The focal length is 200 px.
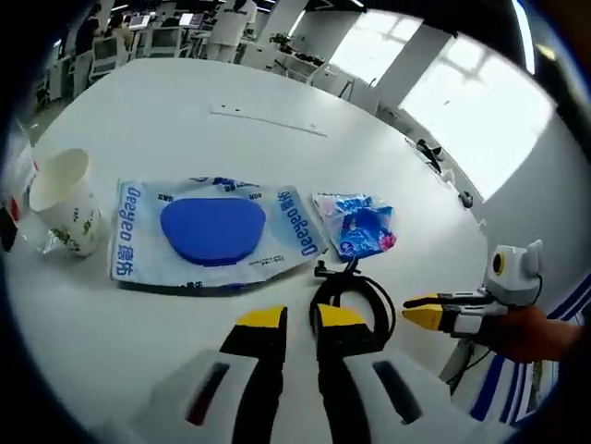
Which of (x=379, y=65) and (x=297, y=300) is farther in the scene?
(x=379, y=65)

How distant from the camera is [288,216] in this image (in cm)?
22.1

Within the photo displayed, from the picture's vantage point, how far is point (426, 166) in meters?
0.97

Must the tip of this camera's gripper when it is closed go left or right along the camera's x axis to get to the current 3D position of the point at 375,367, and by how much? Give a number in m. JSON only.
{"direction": "right", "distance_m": 0.029}

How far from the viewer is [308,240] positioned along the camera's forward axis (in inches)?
7.95

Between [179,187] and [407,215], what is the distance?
43.8 cm

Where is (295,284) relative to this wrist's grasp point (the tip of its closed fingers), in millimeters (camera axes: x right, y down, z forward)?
(-4, 14, 65)

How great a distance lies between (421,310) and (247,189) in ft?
0.80

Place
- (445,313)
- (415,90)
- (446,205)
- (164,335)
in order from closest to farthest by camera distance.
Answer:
(164,335) < (445,313) < (446,205) < (415,90)

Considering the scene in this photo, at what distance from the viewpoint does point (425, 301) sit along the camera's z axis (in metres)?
0.20

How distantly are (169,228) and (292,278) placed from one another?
130mm

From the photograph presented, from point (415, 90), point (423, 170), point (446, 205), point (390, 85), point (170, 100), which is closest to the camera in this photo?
point (170, 100)

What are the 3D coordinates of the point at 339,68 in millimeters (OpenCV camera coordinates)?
(766, -3089, 3042)

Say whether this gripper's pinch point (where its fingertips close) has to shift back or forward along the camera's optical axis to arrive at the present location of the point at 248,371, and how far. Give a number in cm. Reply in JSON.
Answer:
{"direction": "back", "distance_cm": 7.1}

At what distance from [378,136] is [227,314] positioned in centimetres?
84.2

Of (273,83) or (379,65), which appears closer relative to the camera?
(273,83)

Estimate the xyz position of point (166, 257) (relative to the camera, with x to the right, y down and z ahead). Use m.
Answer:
(-0.116, 0.032, 0.136)

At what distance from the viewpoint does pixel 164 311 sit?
117mm

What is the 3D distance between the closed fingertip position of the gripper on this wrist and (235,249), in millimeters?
78

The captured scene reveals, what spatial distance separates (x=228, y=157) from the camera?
25.4 centimetres

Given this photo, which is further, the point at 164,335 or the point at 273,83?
the point at 273,83

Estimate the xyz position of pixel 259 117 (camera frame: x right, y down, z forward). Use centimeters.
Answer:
(-8.9, -22.0, 36.8)

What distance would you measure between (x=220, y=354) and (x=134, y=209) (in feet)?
0.52

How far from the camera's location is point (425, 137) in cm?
196.5

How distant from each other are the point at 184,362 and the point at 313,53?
5359mm

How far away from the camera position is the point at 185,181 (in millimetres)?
188

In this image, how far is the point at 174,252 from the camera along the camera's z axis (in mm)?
142
